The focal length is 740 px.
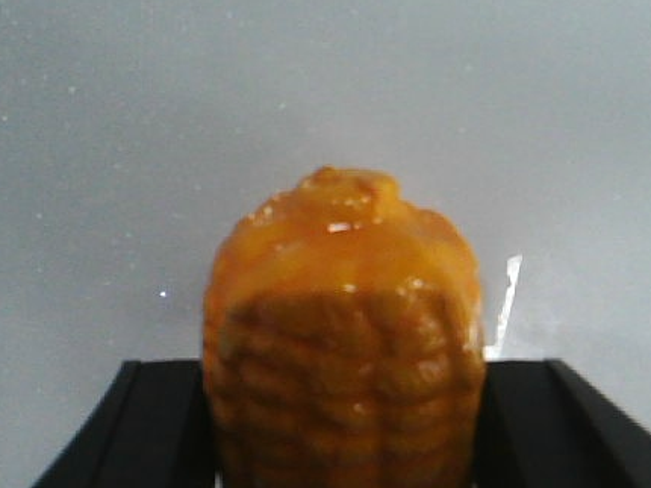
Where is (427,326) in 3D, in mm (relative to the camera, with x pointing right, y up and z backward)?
(13, -10, -93)

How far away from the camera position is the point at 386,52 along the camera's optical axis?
0.125 m

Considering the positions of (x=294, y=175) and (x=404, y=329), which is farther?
(x=294, y=175)

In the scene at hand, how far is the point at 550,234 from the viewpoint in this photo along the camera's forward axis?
13.6 cm

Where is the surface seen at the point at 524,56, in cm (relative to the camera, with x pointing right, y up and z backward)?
(3.4, 3.2, -12.6)

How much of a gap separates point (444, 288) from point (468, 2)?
54mm

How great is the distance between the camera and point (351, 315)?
0.091m

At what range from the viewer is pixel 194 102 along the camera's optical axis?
127 mm

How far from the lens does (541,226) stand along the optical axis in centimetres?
13.6

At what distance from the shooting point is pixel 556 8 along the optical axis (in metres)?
0.124

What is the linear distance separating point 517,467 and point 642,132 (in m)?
0.070

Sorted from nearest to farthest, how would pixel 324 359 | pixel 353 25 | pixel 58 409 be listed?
pixel 324 359, pixel 353 25, pixel 58 409

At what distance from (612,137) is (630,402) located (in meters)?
0.053

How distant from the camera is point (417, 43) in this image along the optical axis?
0.125 metres

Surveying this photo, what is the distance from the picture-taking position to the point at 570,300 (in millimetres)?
140

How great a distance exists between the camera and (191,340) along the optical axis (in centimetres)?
14.1

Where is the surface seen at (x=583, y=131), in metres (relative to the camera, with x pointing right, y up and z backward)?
(0.045, 0.020, -0.130)

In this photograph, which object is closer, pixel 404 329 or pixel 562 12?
pixel 404 329

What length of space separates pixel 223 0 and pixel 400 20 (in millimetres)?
30

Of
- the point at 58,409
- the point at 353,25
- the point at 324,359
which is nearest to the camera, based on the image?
the point at 324,359

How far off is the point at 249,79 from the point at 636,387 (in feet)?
0.310

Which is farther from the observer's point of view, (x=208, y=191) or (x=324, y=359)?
(x=208, y=191)
